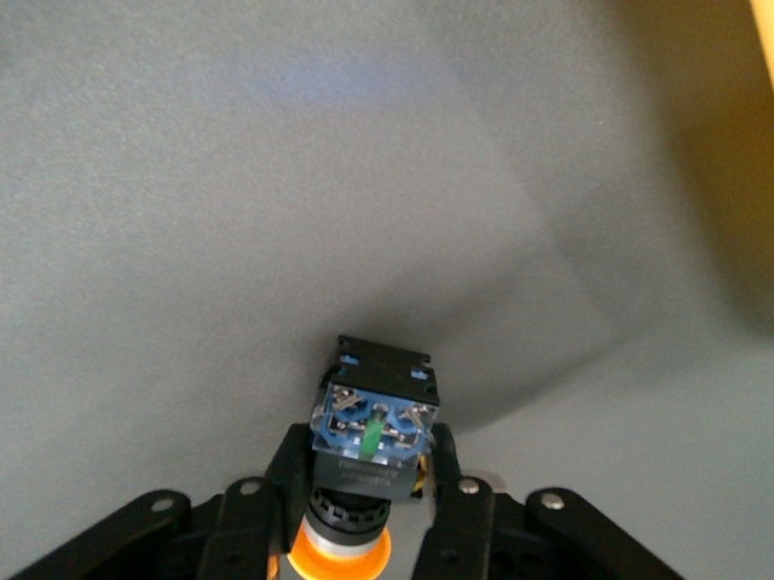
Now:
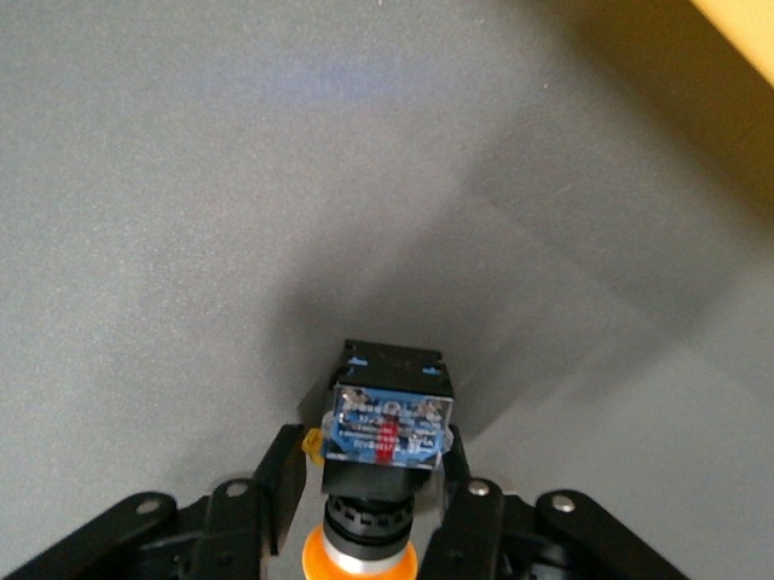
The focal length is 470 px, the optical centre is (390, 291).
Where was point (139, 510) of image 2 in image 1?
on the gripper
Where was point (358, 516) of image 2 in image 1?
moved
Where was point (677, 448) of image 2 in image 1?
[375, 152]
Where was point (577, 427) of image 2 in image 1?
[240, 51]
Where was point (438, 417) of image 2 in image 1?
moved
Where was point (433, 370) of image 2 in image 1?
moved
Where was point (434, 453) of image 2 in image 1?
moved
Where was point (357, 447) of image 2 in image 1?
moved
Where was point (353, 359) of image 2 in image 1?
moved
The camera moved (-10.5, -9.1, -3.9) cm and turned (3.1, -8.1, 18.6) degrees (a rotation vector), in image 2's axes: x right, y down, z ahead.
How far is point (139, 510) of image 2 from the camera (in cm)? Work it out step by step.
In image 1: it moves with the camera, so can't triangulate
Depth by eye ≈ 10.5 cm
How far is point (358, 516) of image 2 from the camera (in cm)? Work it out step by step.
In image 1: it moved, so can't triangulate
Depth by eye ≈ 13.7 cm
